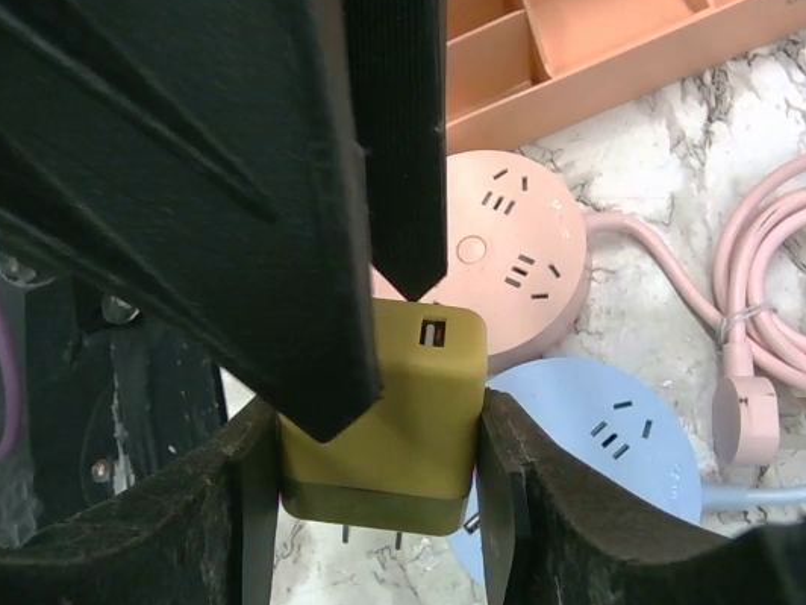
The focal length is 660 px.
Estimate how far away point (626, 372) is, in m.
0.277
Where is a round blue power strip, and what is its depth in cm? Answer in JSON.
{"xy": [594, 408], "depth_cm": 27.6}
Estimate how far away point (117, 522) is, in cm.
7.7
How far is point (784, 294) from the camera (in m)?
0.296
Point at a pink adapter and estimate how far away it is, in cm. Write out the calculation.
Position in the image: (518, 231)
Edge pixels: (491, 370), (529, 160)
Apparent span = sqrt((529 - 491)^2 + (370 - 160)^2) = 213 px
Real span: about 10.4 cm
Depth = focal length * real span / apparent span = 660 * 10.4 / 213 = 32.2 cm
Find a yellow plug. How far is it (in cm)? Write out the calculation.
Position in the image: (384, 478)
Edge pixels: (366, 527), (397, 302)
Apparent span = sqrt((397 - 366)^2 + (527 - 302)^2) = 227 px
Real span: about 4.7 cm
Depth = focal length * real span / apparent span = 660 * 4.7 / 227 = 13.7 cm
